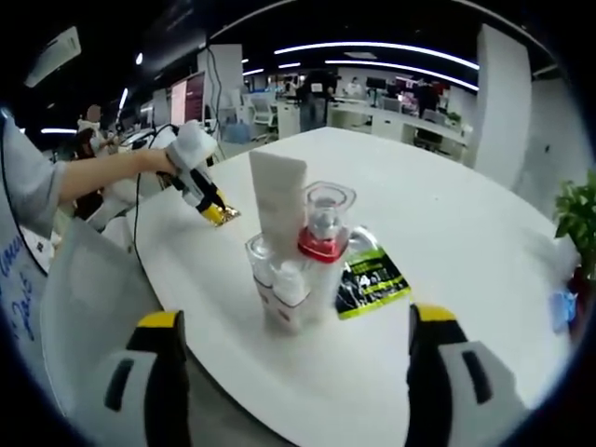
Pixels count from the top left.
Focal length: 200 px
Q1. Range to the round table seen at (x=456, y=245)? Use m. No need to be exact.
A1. 0.30

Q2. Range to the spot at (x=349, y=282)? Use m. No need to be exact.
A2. 0.26

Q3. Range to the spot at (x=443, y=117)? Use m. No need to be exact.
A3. 2.19

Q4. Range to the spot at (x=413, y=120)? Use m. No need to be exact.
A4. 2.02

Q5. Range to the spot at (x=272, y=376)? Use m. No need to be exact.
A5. 0.16

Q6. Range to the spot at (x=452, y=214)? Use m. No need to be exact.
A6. 0.38

